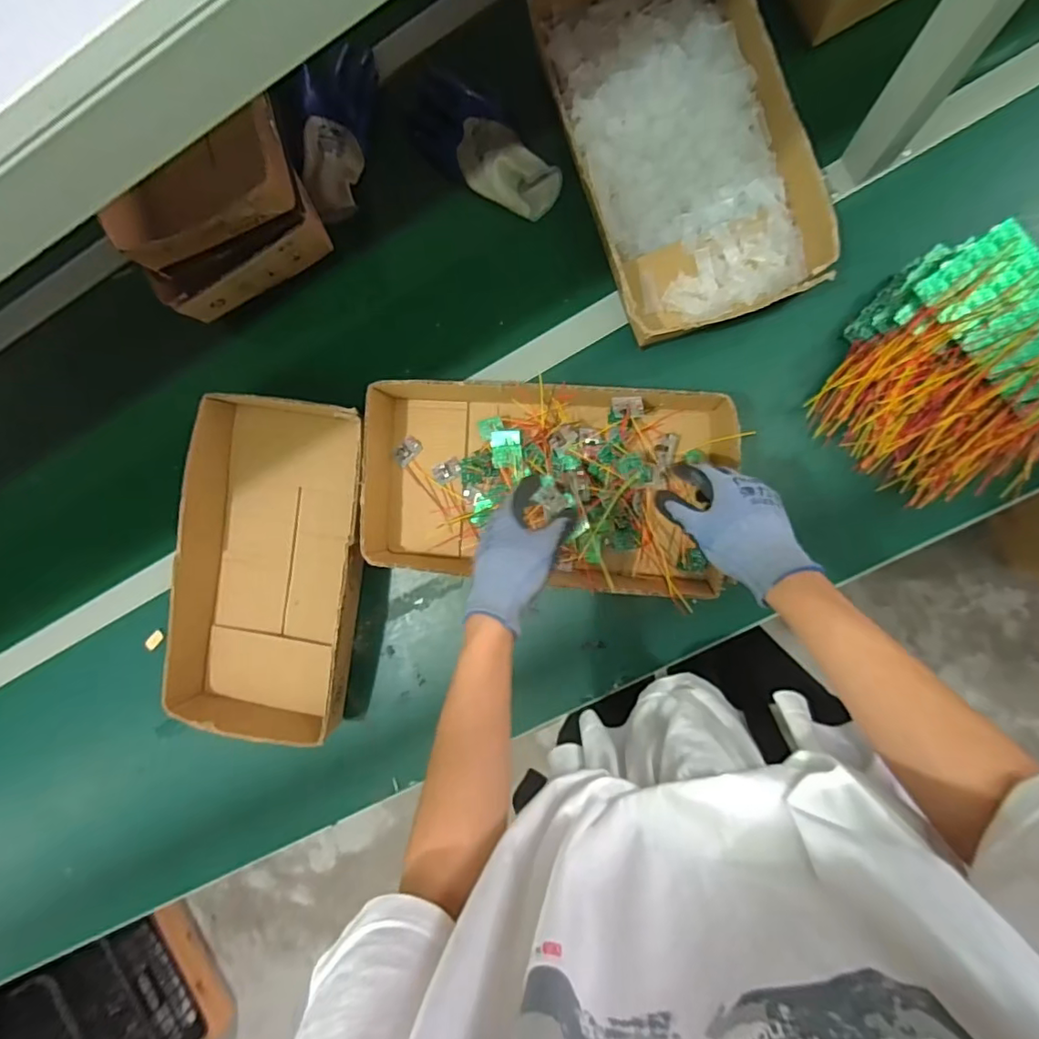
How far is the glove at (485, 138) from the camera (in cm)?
70.9
